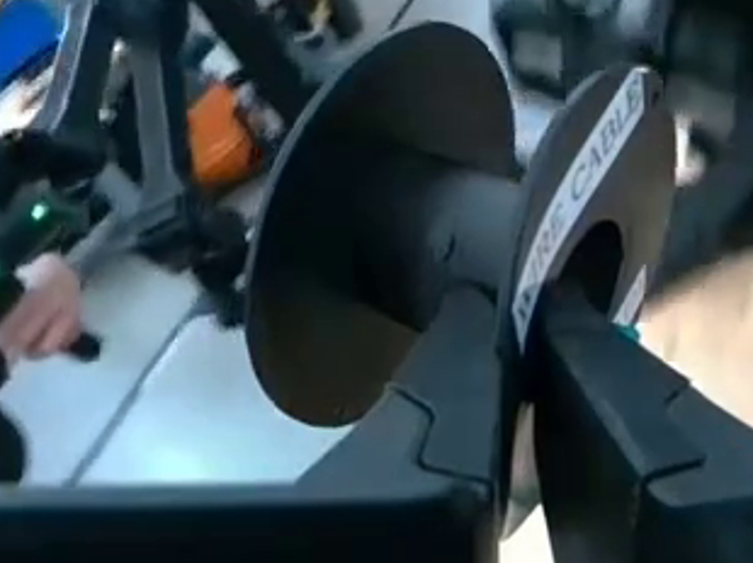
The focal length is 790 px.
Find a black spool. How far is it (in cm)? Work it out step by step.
Location: (406, 209)
Endpoints: (268, 199), (645, 284)
Span in pixels = √((645 − 268)² + (284 − 199)²) = 386 px
True span ≈ 6.5 cm
Depth = focal length × true span ÷ span in pixels = 790 × 6.5 ÷ 386 = 13.3 cm
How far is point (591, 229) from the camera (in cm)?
12.2
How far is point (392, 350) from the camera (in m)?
0.139
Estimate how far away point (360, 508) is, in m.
0.034
